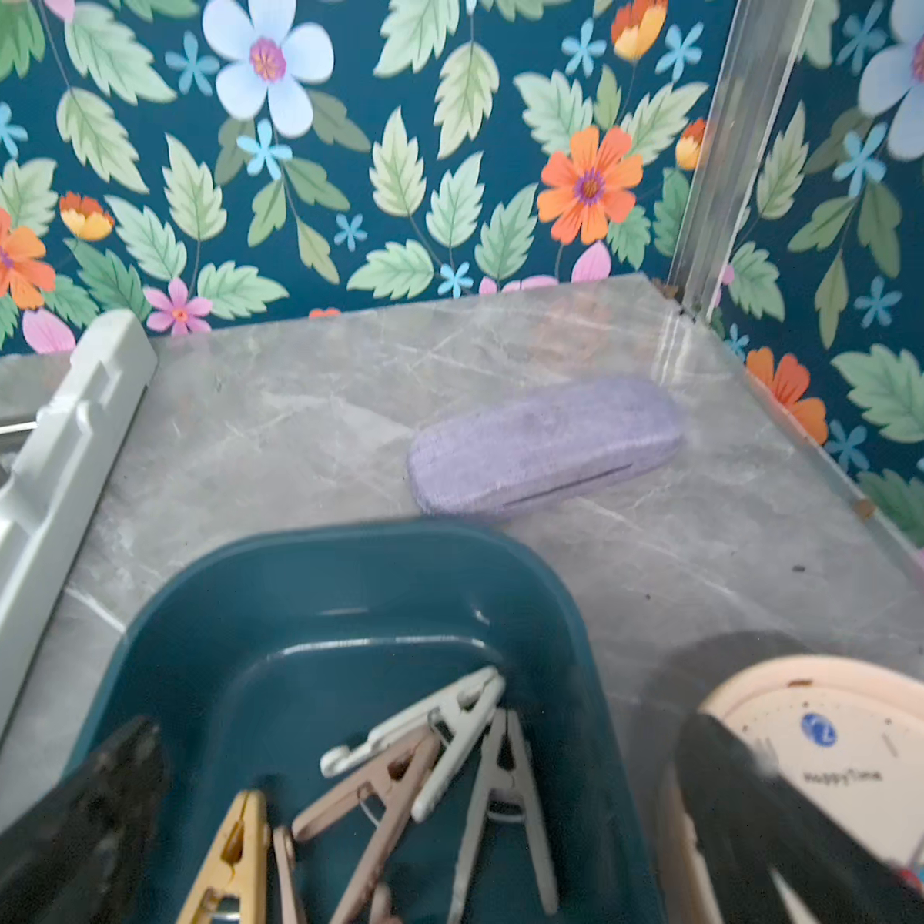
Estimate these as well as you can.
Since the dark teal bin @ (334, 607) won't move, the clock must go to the left in the image to meet it.
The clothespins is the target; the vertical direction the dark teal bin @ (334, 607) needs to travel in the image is down.
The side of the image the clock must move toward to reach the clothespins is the left.
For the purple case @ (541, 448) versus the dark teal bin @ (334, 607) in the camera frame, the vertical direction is up.
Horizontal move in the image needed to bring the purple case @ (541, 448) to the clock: right.
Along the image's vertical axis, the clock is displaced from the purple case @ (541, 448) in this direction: down.
